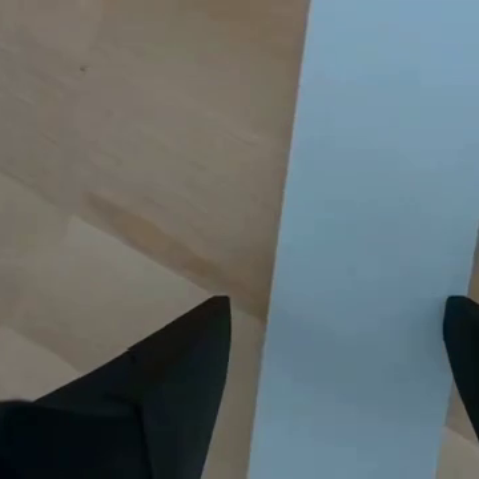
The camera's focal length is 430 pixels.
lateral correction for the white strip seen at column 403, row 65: right
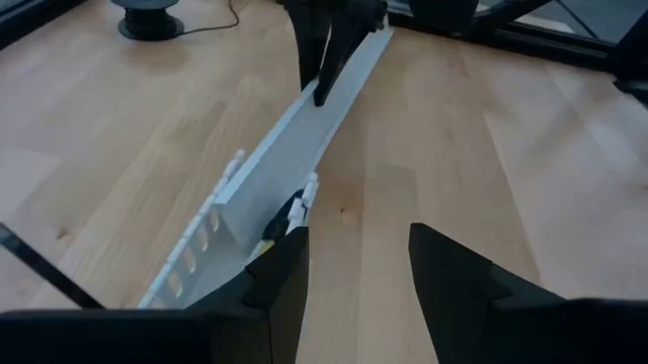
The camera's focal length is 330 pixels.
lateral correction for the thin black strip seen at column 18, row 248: left
